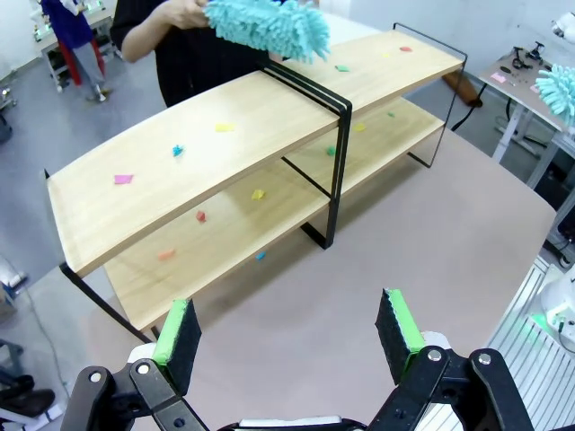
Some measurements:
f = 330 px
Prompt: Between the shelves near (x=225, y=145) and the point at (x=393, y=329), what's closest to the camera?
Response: the point at (x=393, y=329)

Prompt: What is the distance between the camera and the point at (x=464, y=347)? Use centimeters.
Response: 55.5 cm

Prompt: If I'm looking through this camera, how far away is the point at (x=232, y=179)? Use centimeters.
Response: 37.6 cm

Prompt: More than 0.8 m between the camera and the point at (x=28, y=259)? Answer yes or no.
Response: yes

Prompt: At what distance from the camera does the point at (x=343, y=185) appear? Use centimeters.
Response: 60.9 cm

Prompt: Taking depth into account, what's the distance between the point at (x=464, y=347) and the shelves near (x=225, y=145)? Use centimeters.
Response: 57.8 cm

